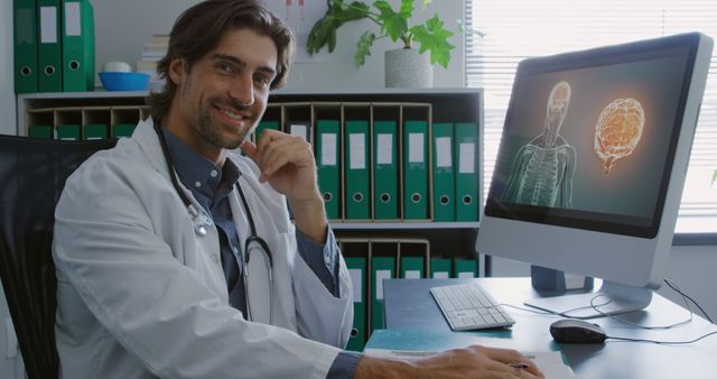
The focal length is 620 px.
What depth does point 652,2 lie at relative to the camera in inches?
107

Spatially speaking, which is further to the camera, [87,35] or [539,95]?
[87,35]

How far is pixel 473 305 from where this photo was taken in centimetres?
125

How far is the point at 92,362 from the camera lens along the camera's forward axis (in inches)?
38.1

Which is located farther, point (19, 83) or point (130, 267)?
point (19, 83)

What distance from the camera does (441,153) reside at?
7.32 feet

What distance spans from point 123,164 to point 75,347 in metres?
0.30

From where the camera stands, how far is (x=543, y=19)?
2732mm

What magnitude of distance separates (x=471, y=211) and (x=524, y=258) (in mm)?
921

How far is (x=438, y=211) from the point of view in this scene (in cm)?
224

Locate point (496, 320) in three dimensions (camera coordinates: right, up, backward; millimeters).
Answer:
(254, -240, -1143)

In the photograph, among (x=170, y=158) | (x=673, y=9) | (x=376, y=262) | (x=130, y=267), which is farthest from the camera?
(x=673, y=9)

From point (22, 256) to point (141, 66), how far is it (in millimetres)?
1638

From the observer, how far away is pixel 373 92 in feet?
7.36

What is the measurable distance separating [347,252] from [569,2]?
1468 mm

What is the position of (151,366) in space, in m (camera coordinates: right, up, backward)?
(-0.27, -0.23, -0.81)

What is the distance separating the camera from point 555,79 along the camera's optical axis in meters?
1.37

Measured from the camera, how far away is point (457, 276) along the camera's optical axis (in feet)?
7.40

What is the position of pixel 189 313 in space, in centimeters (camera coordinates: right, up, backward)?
(-22, -16, -81)

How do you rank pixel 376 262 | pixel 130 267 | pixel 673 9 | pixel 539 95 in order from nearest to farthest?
pixel 130 267
pixel 539 95
pixel 376 262
pixel 673 9

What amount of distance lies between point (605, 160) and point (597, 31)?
5.70ft

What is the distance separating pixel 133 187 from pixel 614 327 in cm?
89

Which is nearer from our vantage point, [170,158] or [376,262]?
[170,158]
